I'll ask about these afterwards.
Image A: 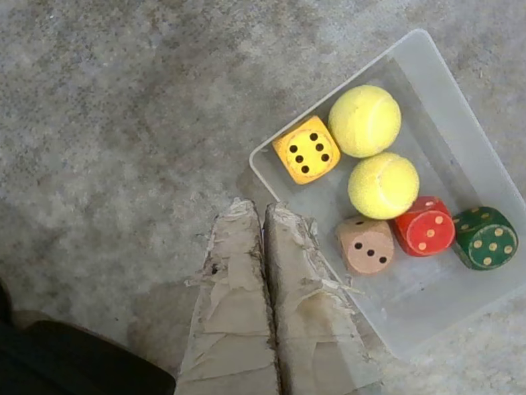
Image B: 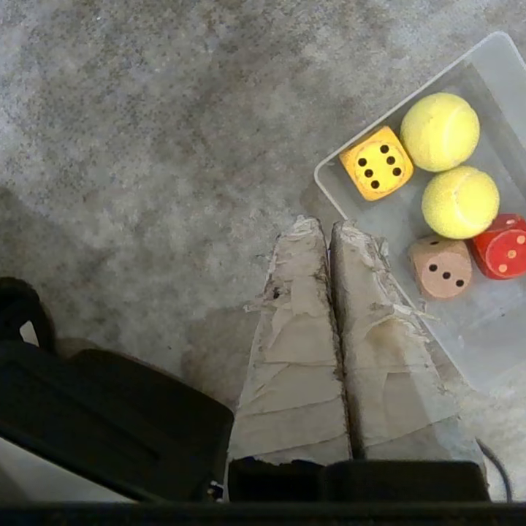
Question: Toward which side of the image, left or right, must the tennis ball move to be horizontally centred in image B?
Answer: Left

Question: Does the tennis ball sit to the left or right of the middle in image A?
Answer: Right

